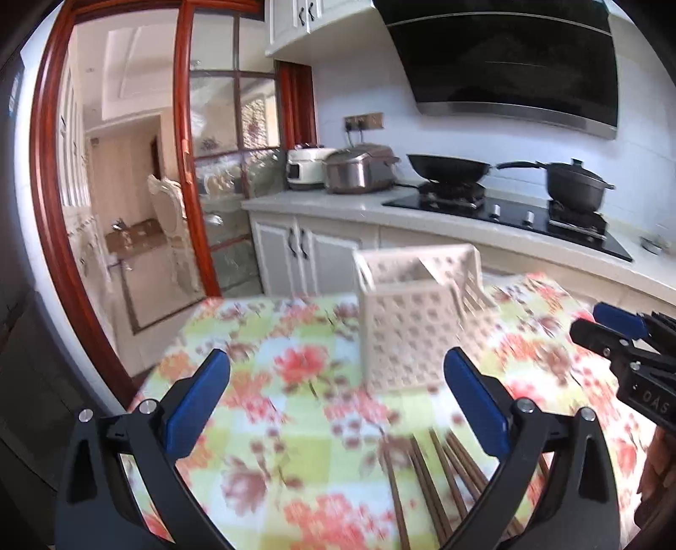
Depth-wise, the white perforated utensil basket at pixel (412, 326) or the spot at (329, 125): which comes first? The white perforated utensil basket at pixel (412, 326)
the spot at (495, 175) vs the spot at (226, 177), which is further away The spot at (226, 177)
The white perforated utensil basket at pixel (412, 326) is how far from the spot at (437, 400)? 0.112 m
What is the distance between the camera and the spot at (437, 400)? 0.265 m
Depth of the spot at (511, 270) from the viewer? 0.540 m
